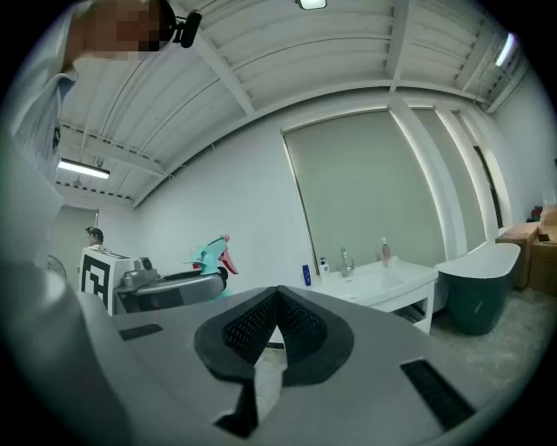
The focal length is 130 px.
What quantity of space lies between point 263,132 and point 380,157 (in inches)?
58.04

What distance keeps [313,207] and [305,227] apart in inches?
9.58

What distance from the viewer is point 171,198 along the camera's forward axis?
2.020m

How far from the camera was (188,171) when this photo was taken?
6.288ft

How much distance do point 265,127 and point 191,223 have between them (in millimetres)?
1741

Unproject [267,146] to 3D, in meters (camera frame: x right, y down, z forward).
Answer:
(-0.140, -0.926, 1.492)

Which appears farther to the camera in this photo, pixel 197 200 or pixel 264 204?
pixel 197 200

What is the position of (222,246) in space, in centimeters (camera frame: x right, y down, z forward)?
(-8.9, 4.0, 19.5)

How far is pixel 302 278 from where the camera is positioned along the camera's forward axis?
1.264m

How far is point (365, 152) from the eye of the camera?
1260 millimetres

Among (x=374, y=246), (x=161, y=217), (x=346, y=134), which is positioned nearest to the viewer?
(x=374, y=246)

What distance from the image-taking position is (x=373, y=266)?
999 millimetres

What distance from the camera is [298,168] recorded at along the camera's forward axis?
1.475 m

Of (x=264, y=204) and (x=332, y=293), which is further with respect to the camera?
(x=264, y=204)

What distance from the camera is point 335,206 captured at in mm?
1310

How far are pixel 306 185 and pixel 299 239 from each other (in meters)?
0.605

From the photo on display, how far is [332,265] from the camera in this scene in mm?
1252

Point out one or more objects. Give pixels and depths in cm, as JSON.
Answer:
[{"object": "bottle", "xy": [211, 254], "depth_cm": 17.4}]
